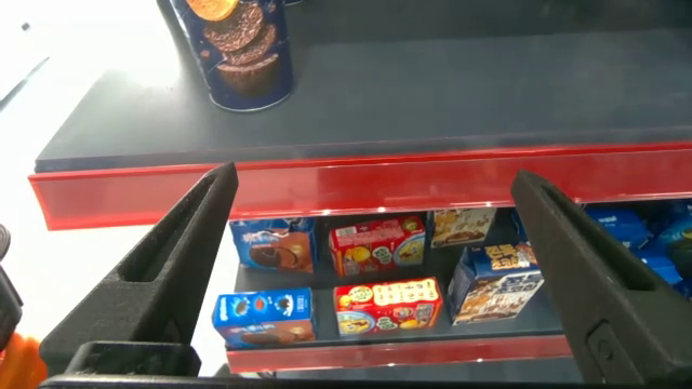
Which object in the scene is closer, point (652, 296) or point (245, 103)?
point (652, 296)

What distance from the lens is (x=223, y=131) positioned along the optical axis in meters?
0.238

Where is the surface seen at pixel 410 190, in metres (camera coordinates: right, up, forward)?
(0.043, 0.005, 0.233)

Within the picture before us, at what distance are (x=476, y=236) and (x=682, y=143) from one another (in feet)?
1.320

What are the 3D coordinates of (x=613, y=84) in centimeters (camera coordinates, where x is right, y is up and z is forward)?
(20.6, 8.8, 26.8)

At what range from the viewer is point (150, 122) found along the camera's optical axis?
0.246m

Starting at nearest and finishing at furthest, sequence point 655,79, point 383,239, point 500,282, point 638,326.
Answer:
point 638,326, point 655,79, point 500,282, point 383,239

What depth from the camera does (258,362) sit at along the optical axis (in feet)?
1.732

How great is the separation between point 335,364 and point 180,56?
46.8 centimetres

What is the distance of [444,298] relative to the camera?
1.842 ft

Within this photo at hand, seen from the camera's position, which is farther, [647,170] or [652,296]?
[647,170]

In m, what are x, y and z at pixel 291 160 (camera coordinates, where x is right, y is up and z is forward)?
(-0.034, 0.024, 0.225)

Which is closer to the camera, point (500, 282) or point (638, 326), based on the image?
point (638, 326)

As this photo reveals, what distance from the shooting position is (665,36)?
31.5 centimetres

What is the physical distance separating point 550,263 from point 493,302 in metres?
0.438

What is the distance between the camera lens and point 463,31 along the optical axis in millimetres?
325

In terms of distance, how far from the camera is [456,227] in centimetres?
59.4

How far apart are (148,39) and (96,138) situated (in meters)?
0.152

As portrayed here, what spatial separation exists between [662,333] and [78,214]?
288 mm

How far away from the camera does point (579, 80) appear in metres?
0.272

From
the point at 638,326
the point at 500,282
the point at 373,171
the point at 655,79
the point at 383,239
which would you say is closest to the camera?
the point at 638,326

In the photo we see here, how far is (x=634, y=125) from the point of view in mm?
236

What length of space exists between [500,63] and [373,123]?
134mm
